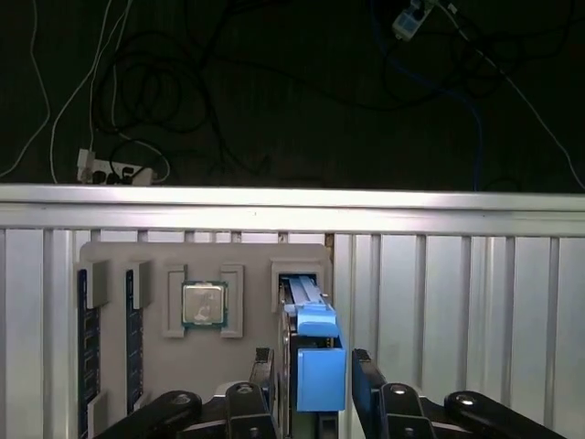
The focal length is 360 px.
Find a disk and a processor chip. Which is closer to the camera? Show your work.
Disk: at (311, 367), depth ≈ 15.0 cm
Processor chip: at (203, 305), depth ≈ 28.7 cm
Depths: 15.0 < 28.7
Closer to the camera: disk
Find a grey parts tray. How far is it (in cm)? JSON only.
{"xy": [248, 303], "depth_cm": 29.8}
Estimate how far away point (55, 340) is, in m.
0.30
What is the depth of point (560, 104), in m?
1.16
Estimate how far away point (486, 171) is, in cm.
115.6
